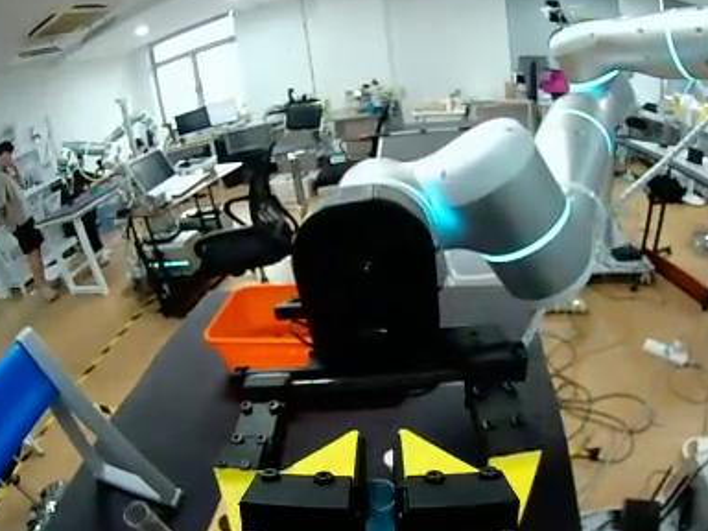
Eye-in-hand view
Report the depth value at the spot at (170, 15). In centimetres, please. Along the camera's viewing axis, the spot at (170, 15) is 385.4 cm out.
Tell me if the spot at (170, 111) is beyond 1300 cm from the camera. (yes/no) No
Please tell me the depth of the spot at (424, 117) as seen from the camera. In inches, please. From where the picture was taken, the spot at (424, 117) is about 130.6 in away.
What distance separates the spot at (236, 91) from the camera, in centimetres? Measured from the camera, the spot at (236, 91) is 538.1 cm away.
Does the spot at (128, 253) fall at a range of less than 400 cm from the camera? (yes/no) Yes
